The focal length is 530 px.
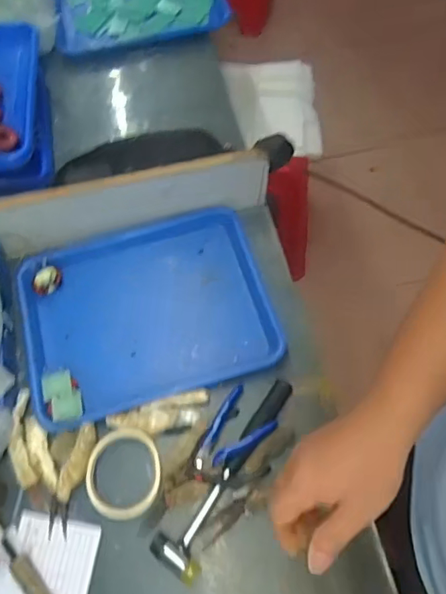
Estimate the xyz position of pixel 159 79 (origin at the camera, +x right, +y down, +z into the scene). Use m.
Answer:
(-0.123, -0.421, 0.972)

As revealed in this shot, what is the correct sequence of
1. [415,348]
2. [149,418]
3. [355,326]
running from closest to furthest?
[415,348] → [149,418] → [355,326]

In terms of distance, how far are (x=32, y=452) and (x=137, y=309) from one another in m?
0.23

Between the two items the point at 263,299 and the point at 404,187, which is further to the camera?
the point at 404,187

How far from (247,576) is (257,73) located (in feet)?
3.40

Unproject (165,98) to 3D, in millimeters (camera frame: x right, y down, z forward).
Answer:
(-109, -381, 967)

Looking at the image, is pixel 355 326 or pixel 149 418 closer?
pixel 149 418

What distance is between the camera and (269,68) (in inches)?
48.68

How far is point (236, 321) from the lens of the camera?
737 millimetres

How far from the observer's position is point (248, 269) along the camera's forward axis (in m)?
0.76

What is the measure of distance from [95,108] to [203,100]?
0.22 m

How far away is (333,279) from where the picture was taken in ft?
6.07

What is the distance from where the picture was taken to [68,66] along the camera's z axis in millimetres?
921

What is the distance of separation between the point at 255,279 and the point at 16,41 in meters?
0.57

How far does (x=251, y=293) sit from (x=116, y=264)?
0.660ft

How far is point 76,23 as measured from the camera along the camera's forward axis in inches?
38.65

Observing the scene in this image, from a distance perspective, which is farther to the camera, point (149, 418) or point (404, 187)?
point (404, 187)

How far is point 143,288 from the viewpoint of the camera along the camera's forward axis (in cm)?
75.9

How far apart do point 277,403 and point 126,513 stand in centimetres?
22.4

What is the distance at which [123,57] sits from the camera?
0.95 meters

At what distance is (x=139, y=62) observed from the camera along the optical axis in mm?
957

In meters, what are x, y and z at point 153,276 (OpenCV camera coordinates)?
(-0.102, -0.031, 0.764)

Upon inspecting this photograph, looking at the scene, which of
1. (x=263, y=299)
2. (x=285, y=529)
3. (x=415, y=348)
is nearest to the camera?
(x=415, y=348)
